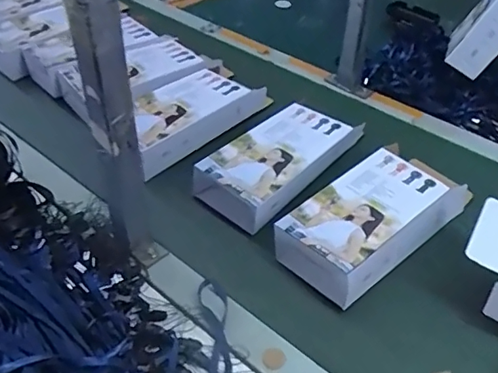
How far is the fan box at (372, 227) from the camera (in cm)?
56.6
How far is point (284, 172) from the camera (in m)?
0.618
